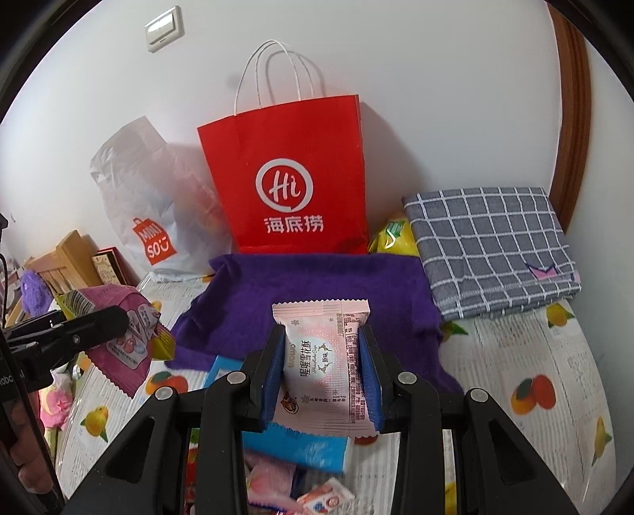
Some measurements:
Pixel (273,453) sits 16.0cm from the camera.
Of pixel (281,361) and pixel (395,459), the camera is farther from pixel (395,459).
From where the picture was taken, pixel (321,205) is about 34.5cm away.
